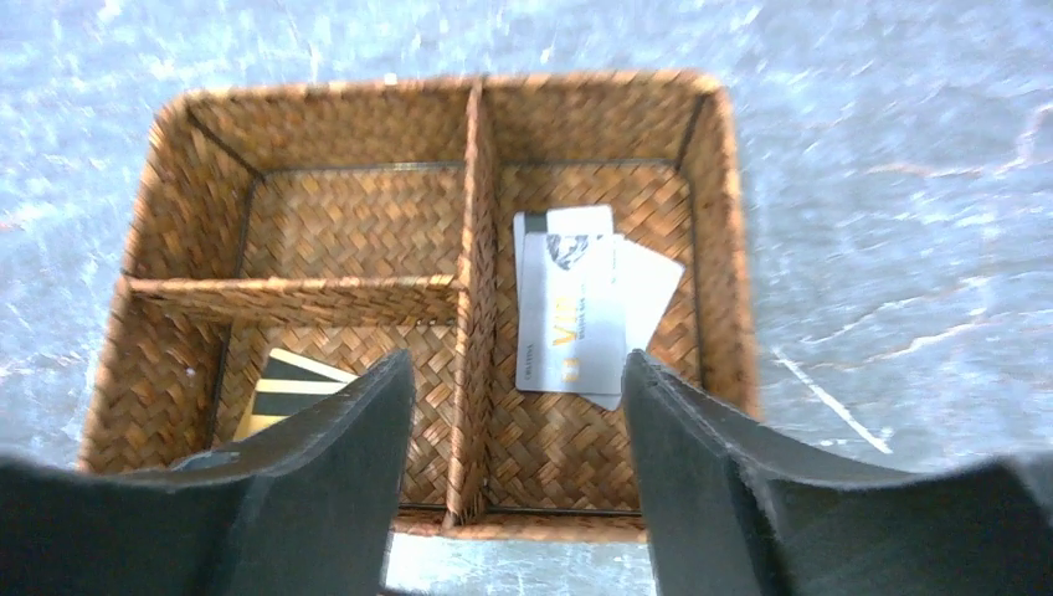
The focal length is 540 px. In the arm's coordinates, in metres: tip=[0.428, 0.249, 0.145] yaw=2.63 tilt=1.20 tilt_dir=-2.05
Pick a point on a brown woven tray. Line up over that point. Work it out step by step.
Brown woven tray: pixel (472, 224)
Spot straight below the gripper: (543, 410)
Offset right in the image ≈ -0.025 m
Offset up in the image ≈ 0.069 m
Image right, in the arm's axes = (cos(yaw), sin(yaw)) = (cos(2.63), sin(2.63)) = (-0.872, 0.490)
Image up, in the arm's axes = (-sin(yaw), cos(yaw)) = (-0.490, -0.872)
Move = offset right × image right + offset up × image up = -0.025 × (-0.872, 0.490) + 0.069 × (-0.490, -0.872) = (-0.012, -0.072) m
Target = tip + move = (0.428, 0.249) + (-0.012, -0.072) = (0.416, 0.177) m
Distance to move = √((-0.012)² + (-0.072)²) = 0.073 m
Lined up before the move (within 0.02 m)? 0.073 ≥ 0.02, so no
